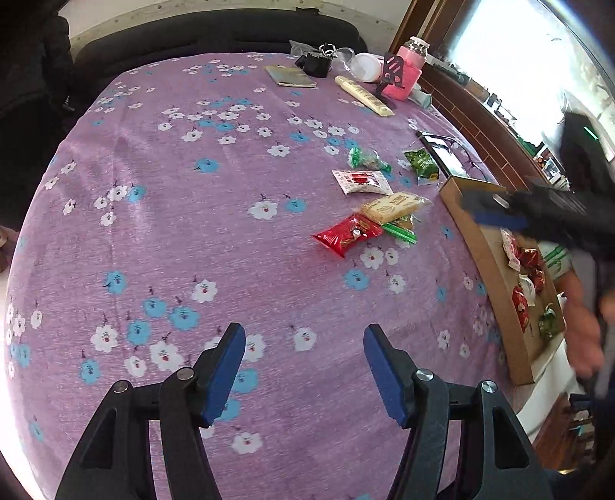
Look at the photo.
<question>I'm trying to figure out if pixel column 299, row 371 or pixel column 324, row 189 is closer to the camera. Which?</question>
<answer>Pixel column 299, row 371</answer>
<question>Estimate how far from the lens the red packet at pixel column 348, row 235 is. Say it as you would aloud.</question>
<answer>Twenty centimetres</answer>
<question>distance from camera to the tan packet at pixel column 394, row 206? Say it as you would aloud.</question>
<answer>Twenty-three centimetres</answer>
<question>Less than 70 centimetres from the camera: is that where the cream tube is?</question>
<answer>Yes</answer>
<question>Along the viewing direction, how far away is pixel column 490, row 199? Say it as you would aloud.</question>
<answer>Thirteen centimetres</answer>
